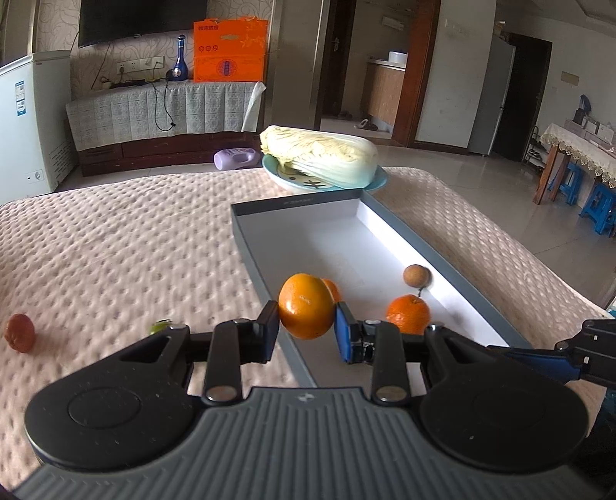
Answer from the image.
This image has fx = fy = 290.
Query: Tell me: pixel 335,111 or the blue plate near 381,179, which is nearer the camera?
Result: blue plate near 381,179
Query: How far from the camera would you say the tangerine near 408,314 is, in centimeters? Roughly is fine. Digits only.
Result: 21
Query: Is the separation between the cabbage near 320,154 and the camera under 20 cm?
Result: no
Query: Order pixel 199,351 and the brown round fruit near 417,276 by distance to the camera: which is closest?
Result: pixel 199,351
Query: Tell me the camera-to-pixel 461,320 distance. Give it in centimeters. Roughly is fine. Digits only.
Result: 24
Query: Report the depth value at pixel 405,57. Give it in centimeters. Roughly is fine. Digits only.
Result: 243
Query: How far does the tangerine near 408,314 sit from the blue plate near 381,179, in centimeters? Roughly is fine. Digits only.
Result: 27
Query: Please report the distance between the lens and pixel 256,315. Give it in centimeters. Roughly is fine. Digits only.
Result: 24
